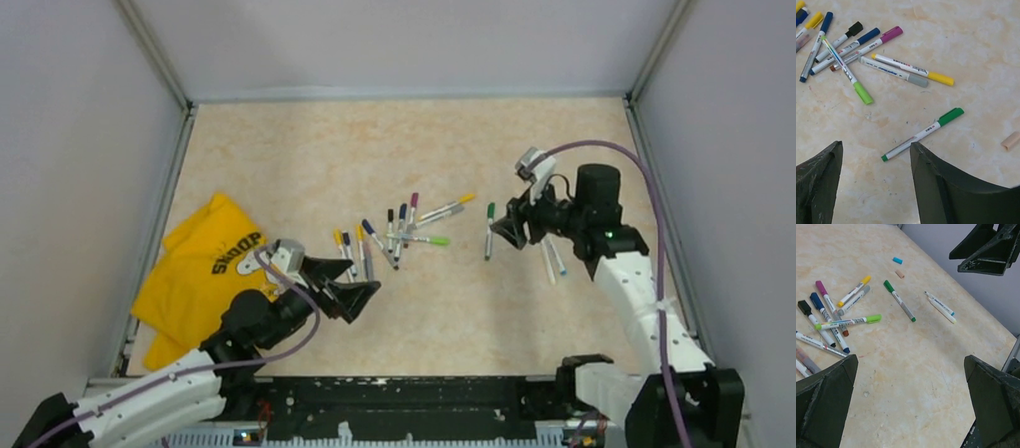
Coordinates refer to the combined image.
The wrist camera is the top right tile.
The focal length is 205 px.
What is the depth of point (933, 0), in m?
0.373
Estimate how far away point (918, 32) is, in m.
0.358
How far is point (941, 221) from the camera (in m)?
0.078
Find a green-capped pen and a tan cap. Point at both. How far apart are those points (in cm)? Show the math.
Green-capped pen: at (922, 133), depth ≈ 30.3 cm
Tan cap: at (1012, 140), depth ≈ 29.7 cm
Offset across the image ≈ 13.1 cm
Depth offset = 30.3 − 29.7 = 0.6 cm
Total distance = √(offset across the image² + depth offset²) = √(13.1² + 0.6²) = 13.1 cm
